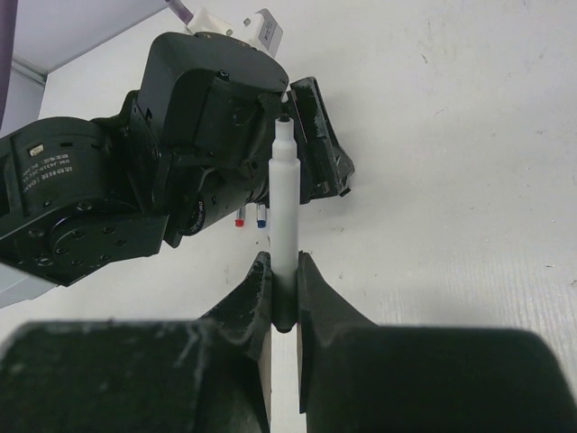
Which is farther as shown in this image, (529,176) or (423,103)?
(423,103)

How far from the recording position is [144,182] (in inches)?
7.88

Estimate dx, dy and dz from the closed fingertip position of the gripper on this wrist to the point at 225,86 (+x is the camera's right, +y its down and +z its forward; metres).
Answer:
(-0.029, -0.081, 0.018)

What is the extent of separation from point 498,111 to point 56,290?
0.684 meters

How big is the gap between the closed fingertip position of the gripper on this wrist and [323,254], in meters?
0.232

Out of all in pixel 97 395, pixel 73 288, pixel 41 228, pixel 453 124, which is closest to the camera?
pixel 97 395

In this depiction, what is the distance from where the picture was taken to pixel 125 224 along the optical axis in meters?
0.180

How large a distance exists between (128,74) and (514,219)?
2.179ft

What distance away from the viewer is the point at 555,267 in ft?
0.919

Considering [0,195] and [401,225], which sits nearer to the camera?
[0,195]

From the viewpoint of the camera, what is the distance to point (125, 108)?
0.214 m

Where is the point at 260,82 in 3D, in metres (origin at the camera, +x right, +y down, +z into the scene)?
(-0.015, -0.069, 0.177)

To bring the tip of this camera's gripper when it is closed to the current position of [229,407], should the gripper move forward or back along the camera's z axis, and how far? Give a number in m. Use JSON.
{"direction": "back", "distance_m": 0.107}

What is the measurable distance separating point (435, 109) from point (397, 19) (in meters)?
0.133

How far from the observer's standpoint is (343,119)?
0.408 m

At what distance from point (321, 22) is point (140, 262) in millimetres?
417

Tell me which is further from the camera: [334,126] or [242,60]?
[334,126]

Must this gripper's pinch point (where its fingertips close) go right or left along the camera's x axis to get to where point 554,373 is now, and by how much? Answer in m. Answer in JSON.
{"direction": "right", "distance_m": 0.026}

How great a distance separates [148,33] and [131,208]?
24.02 inches

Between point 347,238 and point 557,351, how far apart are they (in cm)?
19.5

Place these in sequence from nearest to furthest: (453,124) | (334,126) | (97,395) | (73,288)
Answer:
(97,395) < (453,124) < (334,126) < (73,288)

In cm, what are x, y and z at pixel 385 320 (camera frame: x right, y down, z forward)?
(9.1, 9.7, 33.4)

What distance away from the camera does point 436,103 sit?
0.360m

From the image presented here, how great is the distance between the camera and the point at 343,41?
43.5cm

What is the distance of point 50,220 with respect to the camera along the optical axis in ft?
0.526

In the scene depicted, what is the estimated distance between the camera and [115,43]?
70.3cm

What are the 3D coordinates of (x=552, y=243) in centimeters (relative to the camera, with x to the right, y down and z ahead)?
(21.6, 2.0, 28.5)
